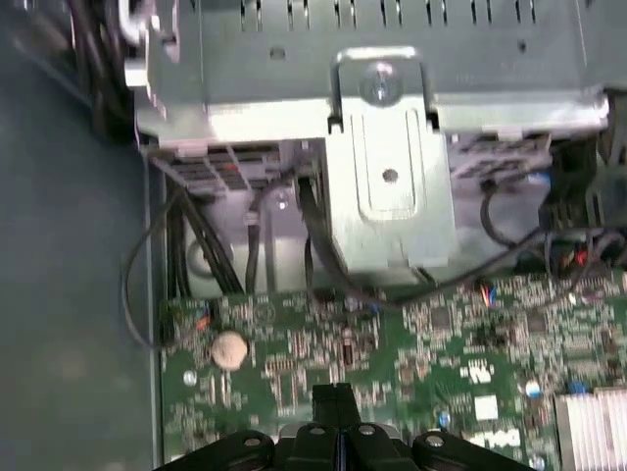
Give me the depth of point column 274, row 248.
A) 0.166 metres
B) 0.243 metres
B
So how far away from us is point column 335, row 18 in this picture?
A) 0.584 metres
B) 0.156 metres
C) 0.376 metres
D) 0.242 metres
B
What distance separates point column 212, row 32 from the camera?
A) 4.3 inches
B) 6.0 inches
B
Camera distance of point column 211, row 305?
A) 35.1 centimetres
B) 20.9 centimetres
B
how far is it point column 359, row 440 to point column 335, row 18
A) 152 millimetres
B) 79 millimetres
A
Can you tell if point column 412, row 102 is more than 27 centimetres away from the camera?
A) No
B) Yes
A
